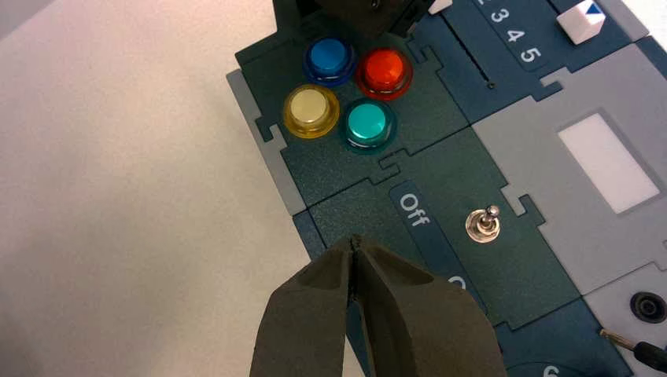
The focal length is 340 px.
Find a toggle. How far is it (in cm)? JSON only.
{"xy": [483, 224], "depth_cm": 16.3}
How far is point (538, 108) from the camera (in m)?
0.177
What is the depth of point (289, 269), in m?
0.260
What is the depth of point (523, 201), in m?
0.168
